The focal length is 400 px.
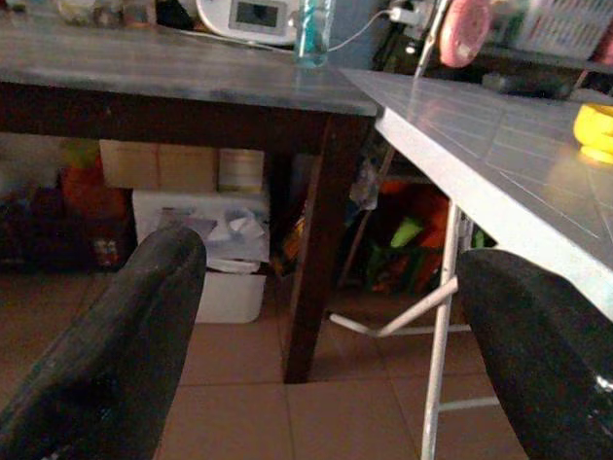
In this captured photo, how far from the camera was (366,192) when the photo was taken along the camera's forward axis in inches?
37.39

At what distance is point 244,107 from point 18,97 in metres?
0.288

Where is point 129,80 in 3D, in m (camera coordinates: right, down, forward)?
(-0.228, -0.193, 0.508)

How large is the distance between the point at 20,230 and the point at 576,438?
1.304m

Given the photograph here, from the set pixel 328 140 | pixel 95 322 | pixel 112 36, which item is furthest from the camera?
pixel 112 36

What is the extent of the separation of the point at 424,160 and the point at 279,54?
0.486 meters

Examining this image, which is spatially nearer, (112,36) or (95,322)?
(95,322)

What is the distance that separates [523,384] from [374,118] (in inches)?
21.99

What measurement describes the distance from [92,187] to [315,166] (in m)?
0.716

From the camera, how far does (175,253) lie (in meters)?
0.085

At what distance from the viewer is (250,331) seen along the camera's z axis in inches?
42.00

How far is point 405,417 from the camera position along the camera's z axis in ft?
3.002

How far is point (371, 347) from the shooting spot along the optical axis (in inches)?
42.11

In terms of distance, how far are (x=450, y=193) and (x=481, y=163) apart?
4.4 cm

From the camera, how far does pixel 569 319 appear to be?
0.066 metres

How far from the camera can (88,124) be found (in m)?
0.542

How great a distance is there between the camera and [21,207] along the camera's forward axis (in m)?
1.074

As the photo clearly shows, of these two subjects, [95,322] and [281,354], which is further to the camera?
[281,354]

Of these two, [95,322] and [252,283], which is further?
[252,283]

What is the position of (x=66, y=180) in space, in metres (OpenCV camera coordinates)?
(-0.647, -0.134, 1.065)

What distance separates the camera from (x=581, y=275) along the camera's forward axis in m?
0.272

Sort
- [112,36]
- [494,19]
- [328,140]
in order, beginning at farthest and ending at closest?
1. [494,19]
2. [112,36]
3. [328,140]

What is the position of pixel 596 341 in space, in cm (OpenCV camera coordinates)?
(4.6, 1.8, 6.1)
